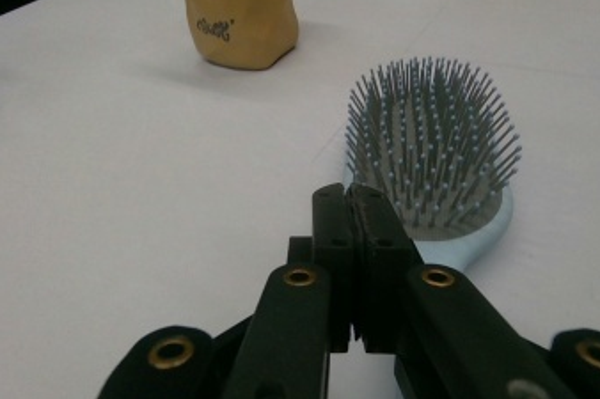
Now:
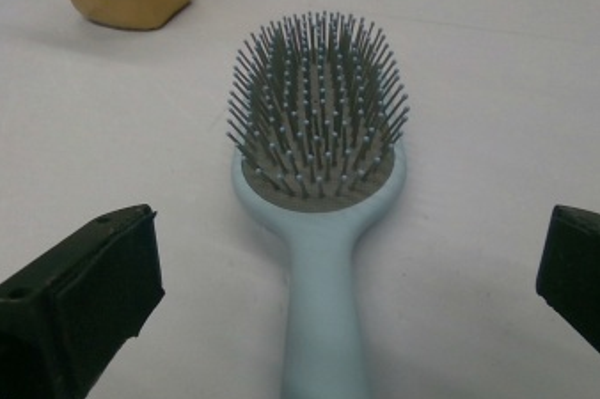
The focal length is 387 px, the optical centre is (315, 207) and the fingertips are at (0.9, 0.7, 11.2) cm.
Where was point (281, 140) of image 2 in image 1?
[399, 171]
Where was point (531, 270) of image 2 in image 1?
out of view
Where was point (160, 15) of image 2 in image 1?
[270, 57]
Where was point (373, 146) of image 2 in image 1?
[482, 183]
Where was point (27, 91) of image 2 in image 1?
[156, 119]
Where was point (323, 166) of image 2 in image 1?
[435, 197]
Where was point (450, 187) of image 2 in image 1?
[555, 228]
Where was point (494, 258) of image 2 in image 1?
out of view
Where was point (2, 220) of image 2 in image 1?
[135, 228]
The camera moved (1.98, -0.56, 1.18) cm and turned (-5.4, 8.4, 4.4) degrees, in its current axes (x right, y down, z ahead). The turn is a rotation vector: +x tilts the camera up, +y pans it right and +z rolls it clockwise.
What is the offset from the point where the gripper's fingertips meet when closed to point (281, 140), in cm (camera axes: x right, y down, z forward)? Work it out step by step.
In image 1: (399, 171)
Lens distortion: small
Without the rotation = (399, 171) rotated by (5.4, -8.4, -4.4) degrees = (337, 131)
Parallax in x = 337 - 281 = 56 px
Pixels from centre = 337 - 315 = 22 px
Depth = (focal length * move right - pixels from centre * move ahead) / parallax = (387 * 1.98 - 22 * 1.18) / 56 = (766.26 - 25.96) / 56 = 740.3 / 56 = 13.2 cm
Right of the camera = (x - centre x) * depth / focal length = (281 - 315) * 13.2 / 387 = -1.2 cm
Down from the camera = (y - centre y) * depth / focal length = (140 - 207) * 13.2 / 387 = -2.3 cm
From the fingertips = (right, down, depth) - fingertips = (-1.2, -2.3, 13.2) - (0.9, 0.7, 11.2) = (-2.1, -3.0, 2.0) cm
Between the fingers? no
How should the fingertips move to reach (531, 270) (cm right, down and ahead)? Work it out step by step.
In image 1: out of view, so can't triangulate
Estimated depth: about 14.0 cm
Right of the camera = (x - centre x) * depth / focal length = (531 - 315) * 14.0 / 387 = 7.8 cm
Down from the camera = (y - centre y) * depth / focal length = (270 - 207) * 14.0 / 387 = 2.3 cm
From the fingertips = (right, down, depth) - fingertips = (7.8, 2.3, 14.0) - (0.9, 0.7, 11.2) = (6.9, 1.6, 2.8) cm
Between the fingers? no
